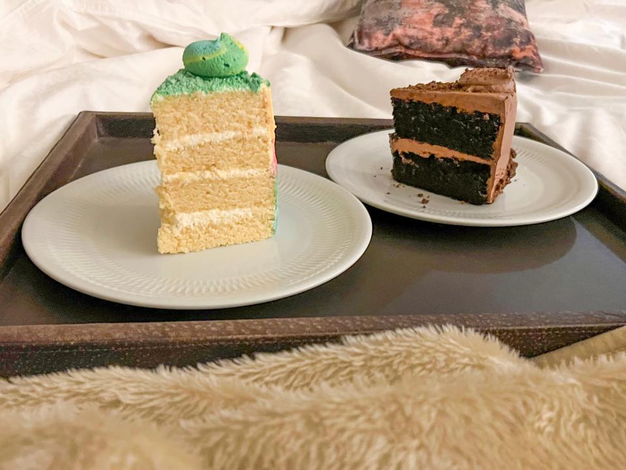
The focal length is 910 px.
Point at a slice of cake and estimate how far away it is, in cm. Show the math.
Pixel: (214, 151)
Opposite edges: (214, 245), (222, 33)
Size in pixels = √((222 - 214)² + (245 - 33)²) = 212 px
True size ≈ 12.5 cm
Distance from the camera = focal length · true size / size in pixels = 910 · 12.5 / 212 = 53.7 cm
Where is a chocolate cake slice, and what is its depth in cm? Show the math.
Pixel: (456, 134)
Opposite edges: (408, 184), (512, 78)
Size in pixels = √((512 - 408)² + (184 - 78)²) = 148 px
True size ≈ 10.2 cm
Distance from the camera = focal length · true size / size in pixels = 910 · 10.2 / 148 = 62.7 cm
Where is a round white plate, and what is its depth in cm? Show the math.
Pixel: (227, 276)
Opposite edges: (24, 242), (366, 245)
Size in pixels = √((366 - 24)² + (245 - 242)²) = 342 px
True size ≈ 20.1 cm
Distance from the camera = focal length · true size / size in pixels = 910 · 20.1 / 342 = 53.5 cm
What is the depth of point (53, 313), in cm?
47.9
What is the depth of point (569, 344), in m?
0.471
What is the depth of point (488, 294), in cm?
51.5
